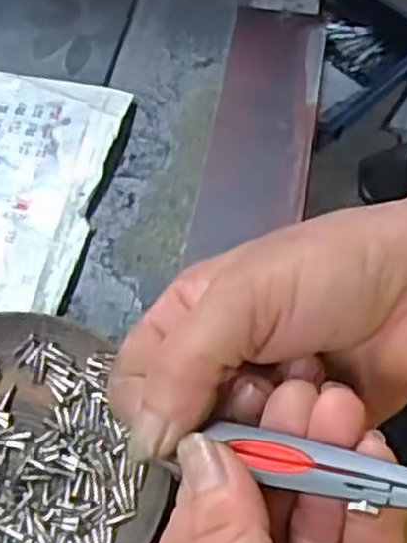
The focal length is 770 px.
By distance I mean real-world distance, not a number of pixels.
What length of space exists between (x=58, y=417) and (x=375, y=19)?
1.131m

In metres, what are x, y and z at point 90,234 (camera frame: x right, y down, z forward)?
(-0.050, -0.016, 0.343)

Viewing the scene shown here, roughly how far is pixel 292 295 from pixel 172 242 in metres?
0.133

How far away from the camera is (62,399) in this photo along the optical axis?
29.4 cm

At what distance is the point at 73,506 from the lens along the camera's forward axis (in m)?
0.273

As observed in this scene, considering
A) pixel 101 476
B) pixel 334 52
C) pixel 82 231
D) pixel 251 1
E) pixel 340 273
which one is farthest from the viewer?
pixel 334 52

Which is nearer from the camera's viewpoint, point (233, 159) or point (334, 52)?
point (233, 159)

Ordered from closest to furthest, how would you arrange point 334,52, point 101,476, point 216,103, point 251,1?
point 101,476
point 216,103
point 251,1
point 334,52

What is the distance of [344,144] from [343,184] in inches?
2.54

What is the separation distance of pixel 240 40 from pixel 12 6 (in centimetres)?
12.7

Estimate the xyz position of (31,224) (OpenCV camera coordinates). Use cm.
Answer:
(-7.7, -2.1, 34.4)

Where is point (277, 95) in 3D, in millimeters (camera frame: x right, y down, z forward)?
(36, -87, 385)

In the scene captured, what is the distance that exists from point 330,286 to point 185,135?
0.579ft

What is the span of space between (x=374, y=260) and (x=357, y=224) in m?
0.015

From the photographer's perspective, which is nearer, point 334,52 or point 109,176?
point 109,176

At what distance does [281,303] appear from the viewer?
218 mm

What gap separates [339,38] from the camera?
1266 mm

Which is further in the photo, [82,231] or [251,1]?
[251,1]

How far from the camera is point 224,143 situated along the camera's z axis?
372 mm

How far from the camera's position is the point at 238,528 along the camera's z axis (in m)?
0.191

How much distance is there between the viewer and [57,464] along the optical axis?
0.282 meters

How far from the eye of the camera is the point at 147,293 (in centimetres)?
32.9

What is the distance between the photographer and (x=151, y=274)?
0.335 metres
